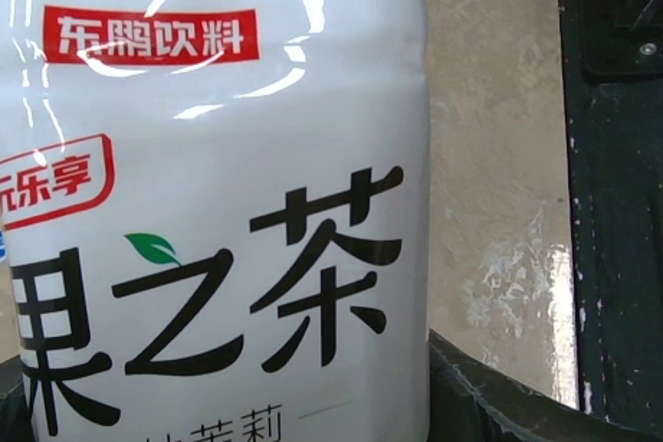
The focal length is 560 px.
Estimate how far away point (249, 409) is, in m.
0.080
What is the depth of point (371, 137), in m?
0.074
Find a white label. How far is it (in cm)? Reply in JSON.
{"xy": [209, 156], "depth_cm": 7.1}
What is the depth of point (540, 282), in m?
0.318
